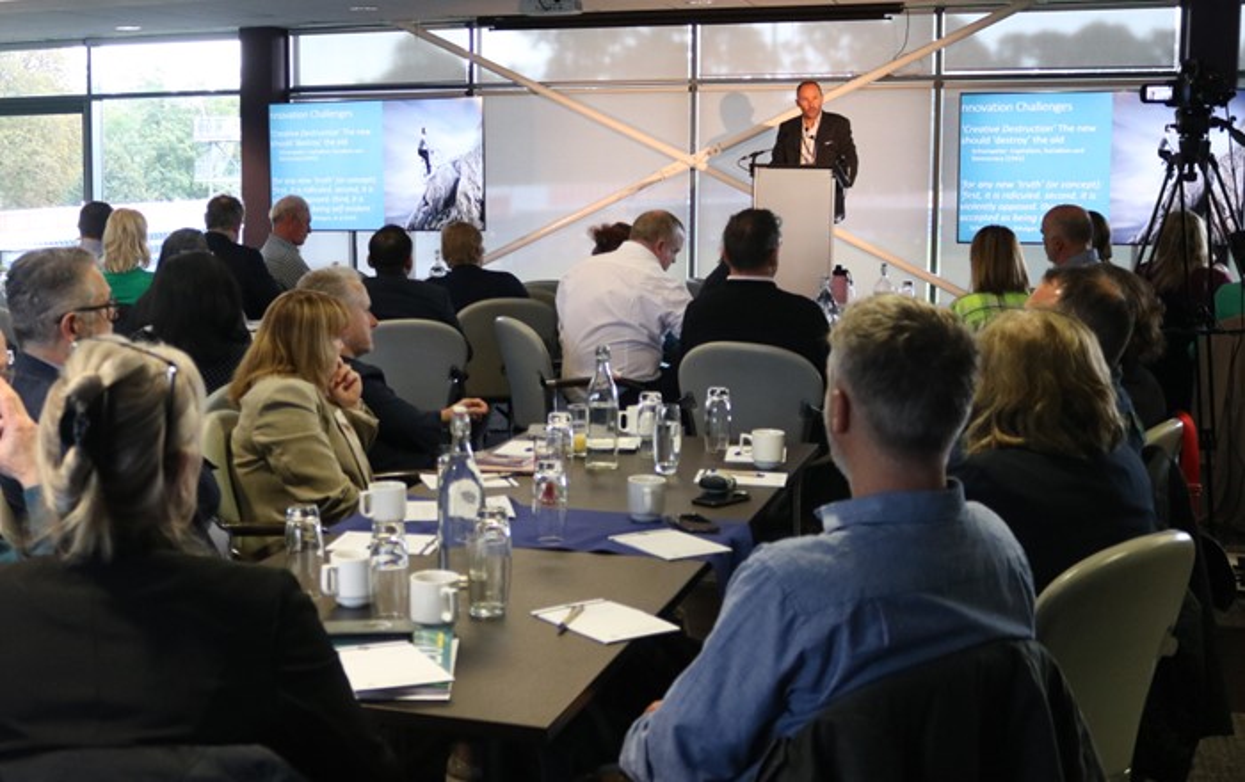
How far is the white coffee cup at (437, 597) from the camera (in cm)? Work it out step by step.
Endpoints: (409, 584), (465, 584)
Physical span ≈ 9.6 cm
Span in the image = 465 - 409 = 56 px
Focal length ≈ 1370 px
Depth = focal length × physical span / span in the image = 1370 × 9.6 / 56 = 234.9 cm
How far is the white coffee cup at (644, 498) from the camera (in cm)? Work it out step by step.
Endpoints: (645, 474), (645, 522)
Physical span ≈ 11.5 cm
Span in the image = 522 - 474 = 48 px
Depth = focal length × physical span / span in the image = 1370 × 11.5 / 48 = 328.2 cm
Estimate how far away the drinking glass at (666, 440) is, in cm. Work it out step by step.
Endpoints: (671, 403), (664, 476)
Physical span ≈ 20.5 cm
Span in the image = √((671 - 664)² + (476 - 403)²) = 73 px
Depth = focal length × physical span / span in the image = 1370 × 20.5 / 73 = 384.7 cm
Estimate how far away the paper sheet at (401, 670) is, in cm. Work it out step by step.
Endpoints: (348, 682), (450, 672)
Physical span ≈ 16.2 cm
Span in the image = √((450 - 348)² + (682 - 672)²) = 102 px
Depth = focal length × physical span / span in the image = 1370 × 16.2 / 102 = 217.6 cm
